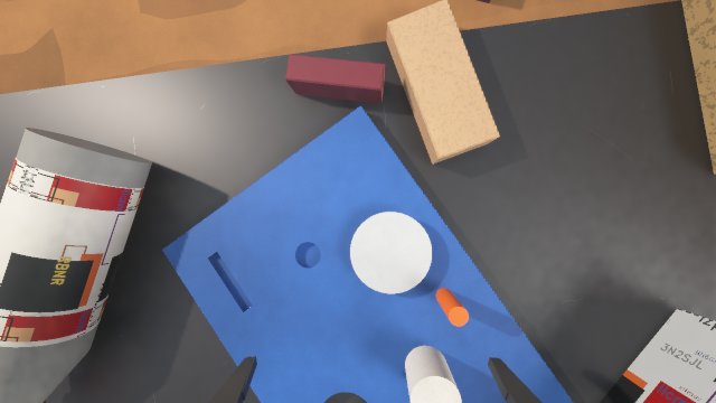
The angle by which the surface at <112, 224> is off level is 84 deg.
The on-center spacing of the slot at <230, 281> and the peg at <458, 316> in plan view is 4.8 inches.
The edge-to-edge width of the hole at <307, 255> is 0.6 inches.
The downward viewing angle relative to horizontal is 86 deg.
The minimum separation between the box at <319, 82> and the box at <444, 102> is 0.4 inches.
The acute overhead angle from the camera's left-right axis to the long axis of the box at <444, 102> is 70 deg.
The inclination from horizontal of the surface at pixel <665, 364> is 90 deg.
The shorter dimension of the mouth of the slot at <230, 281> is 0.3 inches.
